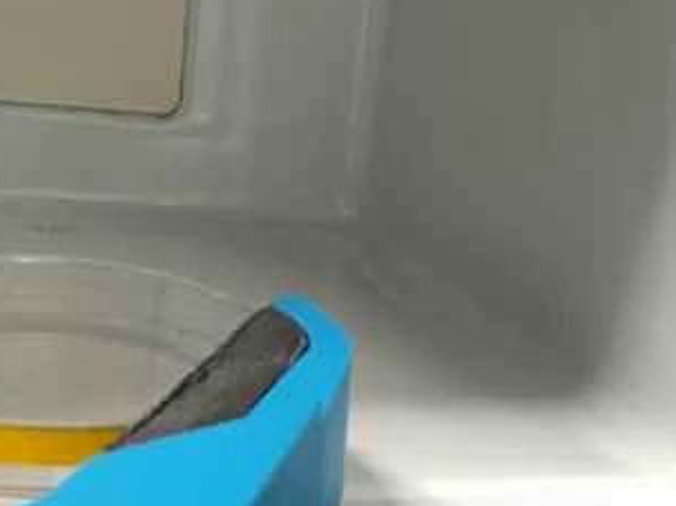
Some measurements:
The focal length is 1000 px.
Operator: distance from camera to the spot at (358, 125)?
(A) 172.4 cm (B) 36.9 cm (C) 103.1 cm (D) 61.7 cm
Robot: B
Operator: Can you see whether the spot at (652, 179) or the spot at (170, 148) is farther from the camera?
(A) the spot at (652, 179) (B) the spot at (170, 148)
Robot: B
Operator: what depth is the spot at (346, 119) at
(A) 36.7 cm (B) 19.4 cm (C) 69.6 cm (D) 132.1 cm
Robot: A
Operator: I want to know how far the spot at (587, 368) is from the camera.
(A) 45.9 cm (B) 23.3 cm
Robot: B
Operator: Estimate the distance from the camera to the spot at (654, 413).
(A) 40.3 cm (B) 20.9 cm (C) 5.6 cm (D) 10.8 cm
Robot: B
